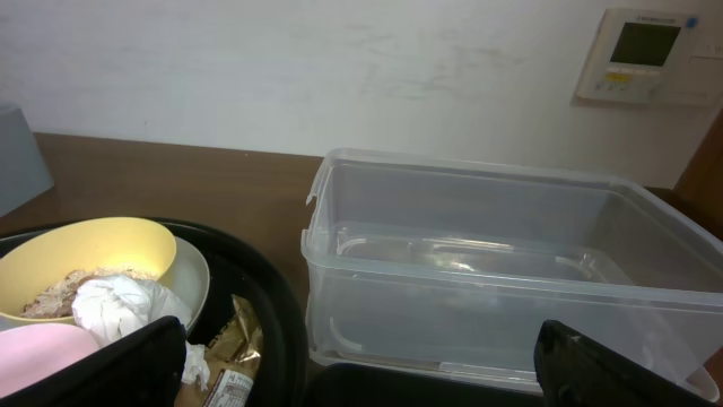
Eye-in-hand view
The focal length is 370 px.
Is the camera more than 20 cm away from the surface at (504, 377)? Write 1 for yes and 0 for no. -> 1
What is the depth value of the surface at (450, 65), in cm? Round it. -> The z-distance from the camera to the surface at (450, 65) is 56 cm.
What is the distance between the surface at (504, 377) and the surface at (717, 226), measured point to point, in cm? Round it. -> A string stretched from the surface at (504, 377) to the surface at (717, 226) would measure 53 cm.
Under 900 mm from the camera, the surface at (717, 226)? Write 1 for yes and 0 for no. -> 1
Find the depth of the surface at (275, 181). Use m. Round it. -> Looking through the camera, the surface at (275, 181) is about 0.54 m away.
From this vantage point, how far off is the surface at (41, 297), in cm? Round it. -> The z-distance from the camera to the surface at (41, 297) is 28 cm.
